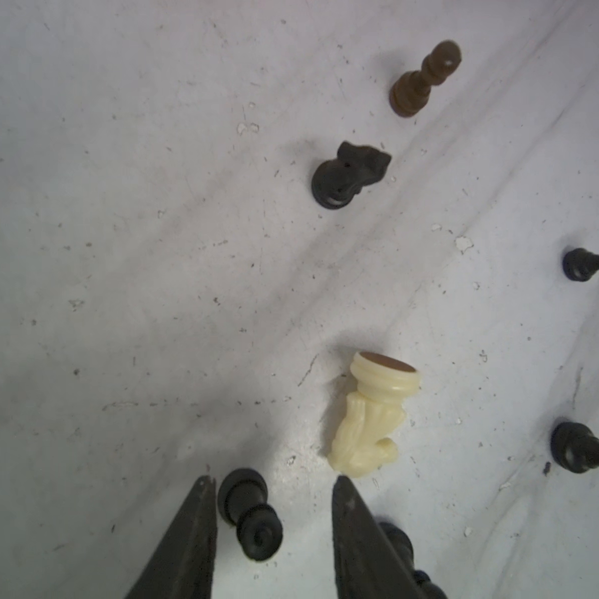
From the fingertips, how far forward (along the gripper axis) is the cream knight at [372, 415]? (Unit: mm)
Approximately 24 millimetres.

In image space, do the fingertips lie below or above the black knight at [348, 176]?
Below.

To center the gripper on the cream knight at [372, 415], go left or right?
Right.

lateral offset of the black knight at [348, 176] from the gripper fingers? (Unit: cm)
Right by 2.8 centimetres.

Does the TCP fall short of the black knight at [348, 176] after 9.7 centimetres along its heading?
No.

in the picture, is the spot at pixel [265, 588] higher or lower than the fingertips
Lower.

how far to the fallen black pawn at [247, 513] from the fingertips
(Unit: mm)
Approximately 10 millimetres.

